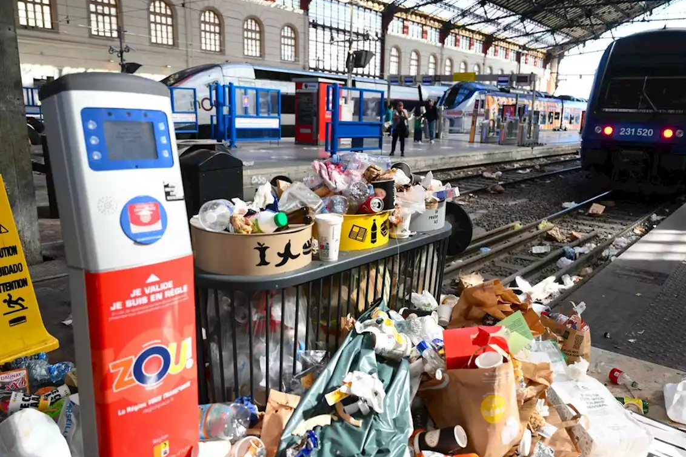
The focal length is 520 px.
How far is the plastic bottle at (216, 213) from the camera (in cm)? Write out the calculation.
Endpoints: (198, 213), (233, 213)
Actual size ~ 14.2 cm
Size in pixels = 233 - 198 = 35 px
Depth = focal length * actual size / size in pixels = 520 * 14.2 / 35 = 211.0 cm
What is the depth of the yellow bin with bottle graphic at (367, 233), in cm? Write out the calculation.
Endpoints: (341, 231), (389, 231)
Actual size ~ 22.9 cm
Size in pixels = 389 - 341 = 48 px
Depth = focal length * actual size / size in pixels = 520 * 22.9 / 48 = 248.1 cm
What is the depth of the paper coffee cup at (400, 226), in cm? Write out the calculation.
Endpoints: (400, 210), (400, 238)
Actual size ~ 15.3 cm
Size in pixels = 238 - 210 = 28 px
Depth = focal length * actual size / size in pixels = 520 * 15.3 / 28 = 284.1 cm
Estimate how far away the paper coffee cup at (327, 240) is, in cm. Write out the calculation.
Endpoints: (329, 213), (329, 261)
Actual size ~ 21.0 cm
Size in pixels = 261 - 213 = 48 px
Depth = focal length * actual size / size in pixels = 520 * 21.0 / 48 = 227.5 cm
